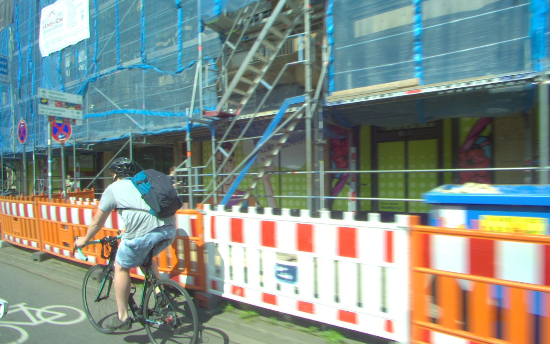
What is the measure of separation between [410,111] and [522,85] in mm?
1495

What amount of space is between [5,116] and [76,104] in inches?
432

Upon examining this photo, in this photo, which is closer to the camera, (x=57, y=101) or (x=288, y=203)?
(x=57, y=101)

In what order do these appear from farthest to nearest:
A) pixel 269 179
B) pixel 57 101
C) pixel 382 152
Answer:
pixel 269 179 → pixel 382 152 → pixel 57 101

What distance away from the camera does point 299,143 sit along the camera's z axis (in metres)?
8.66

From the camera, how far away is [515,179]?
587 centimetres

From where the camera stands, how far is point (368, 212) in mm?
7880

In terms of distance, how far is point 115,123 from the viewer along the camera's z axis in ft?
31.9

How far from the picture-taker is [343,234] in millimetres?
7316

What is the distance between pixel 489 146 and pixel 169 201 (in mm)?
6481

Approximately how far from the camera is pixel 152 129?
29.0 ft

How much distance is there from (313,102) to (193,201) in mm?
3079

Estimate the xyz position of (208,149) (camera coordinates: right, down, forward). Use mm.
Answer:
(-2238, -721, 10681)

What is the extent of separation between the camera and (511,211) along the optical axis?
247cm

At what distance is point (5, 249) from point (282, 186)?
6531 millimetres

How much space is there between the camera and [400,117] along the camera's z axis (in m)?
5.46

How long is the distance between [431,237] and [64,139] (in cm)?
897

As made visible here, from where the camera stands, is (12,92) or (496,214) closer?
(496,214)

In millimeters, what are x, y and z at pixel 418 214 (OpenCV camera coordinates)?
(3497, 1004, 7480)

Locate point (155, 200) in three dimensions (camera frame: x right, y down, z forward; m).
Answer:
(-0.99, 0.23, 2.59)

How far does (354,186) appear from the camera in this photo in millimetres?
6631

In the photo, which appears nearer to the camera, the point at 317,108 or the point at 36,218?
the point at 317,108

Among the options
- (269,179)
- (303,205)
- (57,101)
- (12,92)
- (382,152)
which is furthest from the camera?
(12,92)
